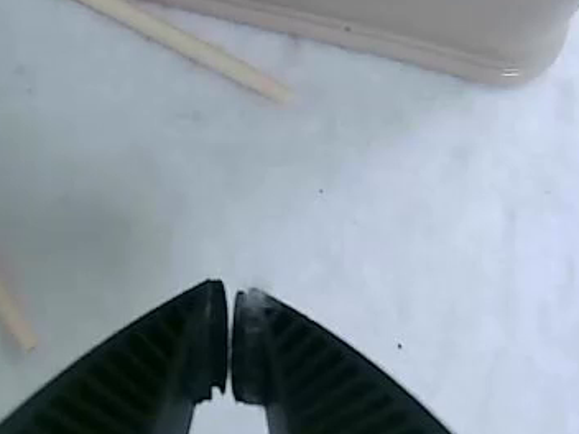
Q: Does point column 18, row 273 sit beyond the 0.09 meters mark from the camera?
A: Yep
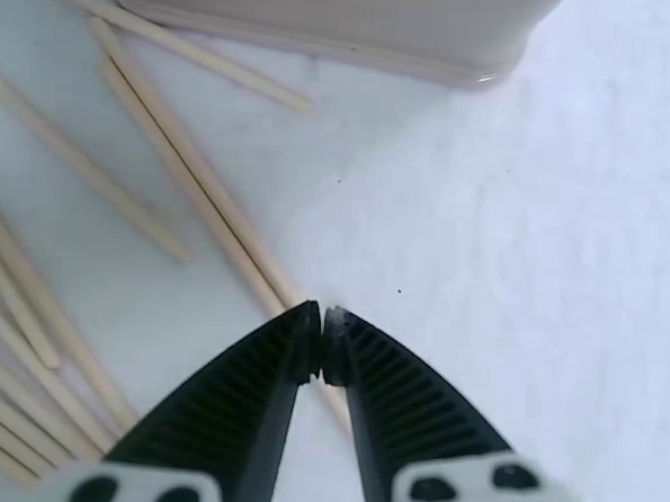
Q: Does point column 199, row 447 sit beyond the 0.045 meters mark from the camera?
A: Yep
